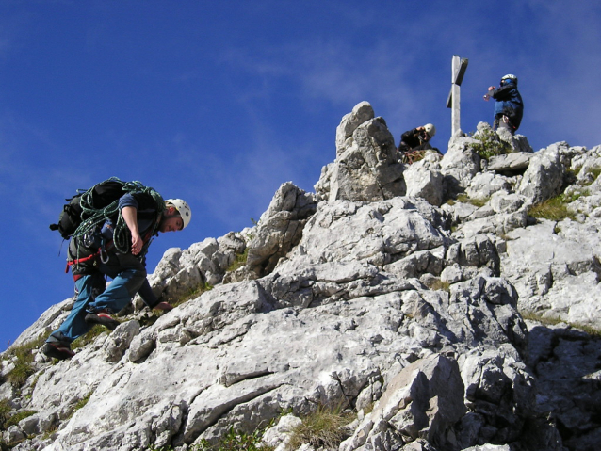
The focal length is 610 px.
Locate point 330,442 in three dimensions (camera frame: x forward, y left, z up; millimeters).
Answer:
(6195, -302, -2206)

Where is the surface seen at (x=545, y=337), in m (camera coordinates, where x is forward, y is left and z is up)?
(11.05, -4.46, -2.04)

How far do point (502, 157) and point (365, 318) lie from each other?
12.5 metres

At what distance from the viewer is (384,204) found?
13.8 meters

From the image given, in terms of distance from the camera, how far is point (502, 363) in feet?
24.8

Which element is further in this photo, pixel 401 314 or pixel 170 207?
pixel 170 207

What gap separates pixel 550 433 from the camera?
6.87m

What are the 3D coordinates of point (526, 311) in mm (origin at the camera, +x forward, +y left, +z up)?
(12570, -4662, -1771)

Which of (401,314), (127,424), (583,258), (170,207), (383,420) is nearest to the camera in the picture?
(383,420)

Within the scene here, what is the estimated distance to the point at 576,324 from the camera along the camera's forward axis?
1158cm

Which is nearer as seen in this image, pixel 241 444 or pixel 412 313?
pixel 241 444

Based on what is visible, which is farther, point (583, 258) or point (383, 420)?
point (583, 258)

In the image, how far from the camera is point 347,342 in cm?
789

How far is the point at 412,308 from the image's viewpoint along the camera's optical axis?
8.86 m

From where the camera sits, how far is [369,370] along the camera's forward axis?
7.30m

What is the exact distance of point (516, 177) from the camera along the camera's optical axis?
1792cm

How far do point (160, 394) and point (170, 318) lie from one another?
5.43 ft

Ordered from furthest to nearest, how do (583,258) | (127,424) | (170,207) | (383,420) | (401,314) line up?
(583,258) > (170,207) > (401,314) > (127,424) > (383,420)

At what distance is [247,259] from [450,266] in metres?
5.21

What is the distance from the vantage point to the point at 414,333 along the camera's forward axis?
825cm

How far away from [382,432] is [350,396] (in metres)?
1.28

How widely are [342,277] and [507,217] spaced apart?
22.9 feet

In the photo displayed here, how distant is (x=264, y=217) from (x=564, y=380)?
27.1ft
